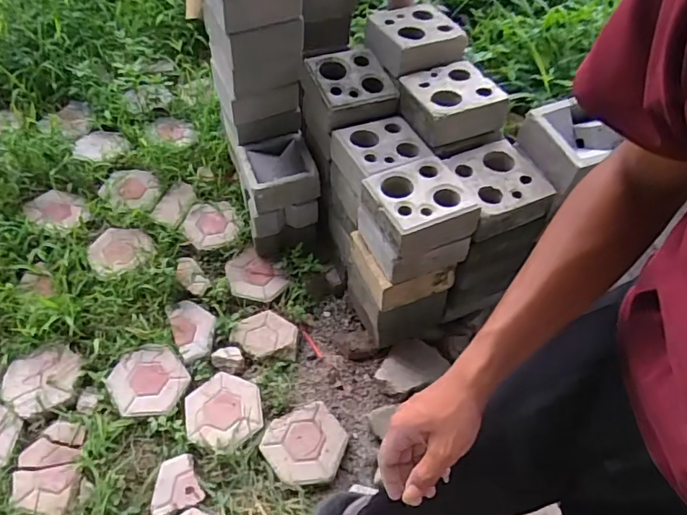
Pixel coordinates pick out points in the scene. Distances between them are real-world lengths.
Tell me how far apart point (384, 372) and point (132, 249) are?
2.752 feet

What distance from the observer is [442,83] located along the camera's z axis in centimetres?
136.9

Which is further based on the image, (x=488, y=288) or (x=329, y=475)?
(x=488, y=288)

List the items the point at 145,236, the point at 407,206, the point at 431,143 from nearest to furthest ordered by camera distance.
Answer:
the point at 407,206, the point at 431,143, the point at 145,236

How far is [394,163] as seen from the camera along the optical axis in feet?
4.233

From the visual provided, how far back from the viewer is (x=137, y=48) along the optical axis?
6.529 ft

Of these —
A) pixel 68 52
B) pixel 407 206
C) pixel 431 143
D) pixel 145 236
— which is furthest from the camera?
pixel 68 52

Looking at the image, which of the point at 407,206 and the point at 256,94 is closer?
the point at 407,206

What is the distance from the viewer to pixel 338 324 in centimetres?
160.0

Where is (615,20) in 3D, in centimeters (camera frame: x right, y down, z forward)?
(17.0, -14.9, 34.1)

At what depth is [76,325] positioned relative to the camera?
1386 mm

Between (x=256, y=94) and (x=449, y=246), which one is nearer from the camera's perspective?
(x=449, y=246)

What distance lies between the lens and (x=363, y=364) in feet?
4.890

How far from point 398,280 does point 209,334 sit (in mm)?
586

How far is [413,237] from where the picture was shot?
114.8cm

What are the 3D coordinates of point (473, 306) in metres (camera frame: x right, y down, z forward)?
(0.380, 0.145, 1.560)

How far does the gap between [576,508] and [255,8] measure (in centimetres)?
119.6

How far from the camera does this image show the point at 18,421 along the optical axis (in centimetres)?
126.1

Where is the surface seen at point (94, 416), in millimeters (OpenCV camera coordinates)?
(-648, 414, 1303)

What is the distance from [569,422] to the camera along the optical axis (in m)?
0.568

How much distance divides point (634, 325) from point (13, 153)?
1.773 m

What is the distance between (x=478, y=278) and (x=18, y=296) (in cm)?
127.1

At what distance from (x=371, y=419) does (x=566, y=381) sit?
2.855ft
